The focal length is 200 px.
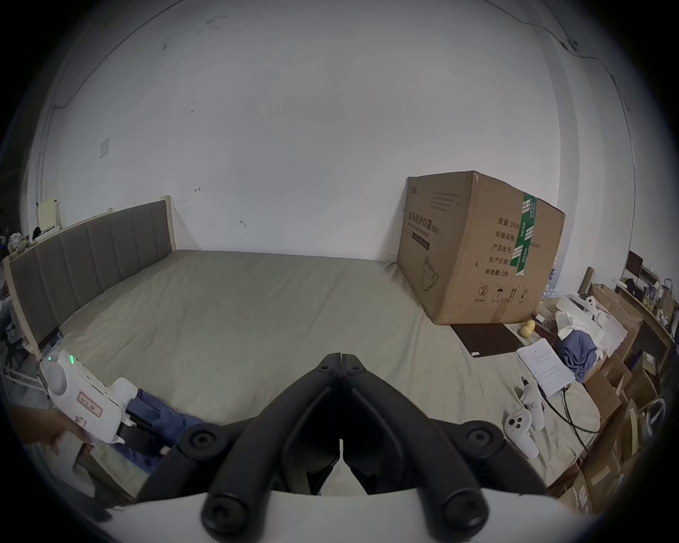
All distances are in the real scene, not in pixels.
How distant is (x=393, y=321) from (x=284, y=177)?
2.957ft

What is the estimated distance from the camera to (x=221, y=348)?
43.4 centimetres

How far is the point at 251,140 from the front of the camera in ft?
2.95

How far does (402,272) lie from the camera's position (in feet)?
3.38

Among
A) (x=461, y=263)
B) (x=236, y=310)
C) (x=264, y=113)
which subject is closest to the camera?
(x=461, y=263)

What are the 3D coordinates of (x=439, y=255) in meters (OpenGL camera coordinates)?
(0.345, 0.059, -0.639)

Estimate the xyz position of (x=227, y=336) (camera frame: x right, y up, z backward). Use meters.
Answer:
(-0.306, -0.175, -0.480)

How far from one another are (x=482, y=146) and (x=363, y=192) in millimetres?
835

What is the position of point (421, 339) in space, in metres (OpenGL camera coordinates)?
(0.240, -0.199, -0.537)

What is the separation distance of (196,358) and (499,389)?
75.9 cm

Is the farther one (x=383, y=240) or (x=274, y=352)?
(x=383, y=240)

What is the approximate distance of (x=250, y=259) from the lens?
1.02 metres

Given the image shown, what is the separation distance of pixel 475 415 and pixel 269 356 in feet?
1.62

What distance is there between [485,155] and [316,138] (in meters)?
1.02

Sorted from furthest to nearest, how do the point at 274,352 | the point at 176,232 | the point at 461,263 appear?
1. the point at 176,232
2. the point at 461,263
3. the point at 274,352

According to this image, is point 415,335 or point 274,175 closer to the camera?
point 415,335

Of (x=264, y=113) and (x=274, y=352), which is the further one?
(x=264, y=113)

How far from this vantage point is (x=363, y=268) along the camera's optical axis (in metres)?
1.02

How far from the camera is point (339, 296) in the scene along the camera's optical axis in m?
0.73

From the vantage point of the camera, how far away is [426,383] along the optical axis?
390 millimetres

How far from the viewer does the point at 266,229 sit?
1.11 meters

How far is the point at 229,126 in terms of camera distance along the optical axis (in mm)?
852

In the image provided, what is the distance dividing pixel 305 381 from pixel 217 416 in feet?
1.19
